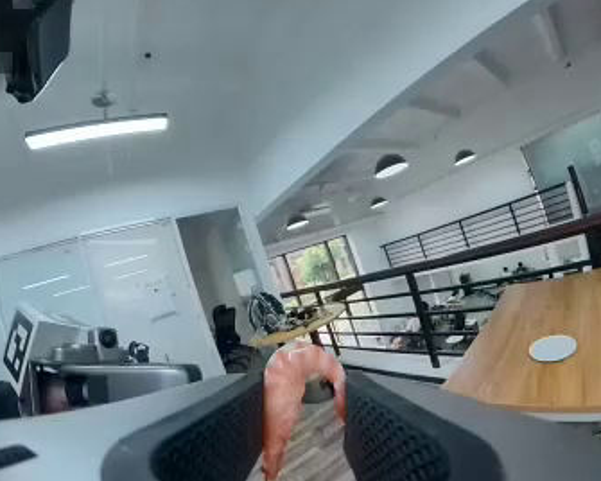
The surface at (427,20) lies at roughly 3.7 ft from the camera.
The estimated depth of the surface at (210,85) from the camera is 8.1 ft.
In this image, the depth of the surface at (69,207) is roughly 7.3 ft.
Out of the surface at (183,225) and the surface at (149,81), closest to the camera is the surface at (149,81).
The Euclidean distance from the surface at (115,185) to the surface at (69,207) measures 1.7 ft.
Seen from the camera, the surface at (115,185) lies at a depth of 8.2 ft.
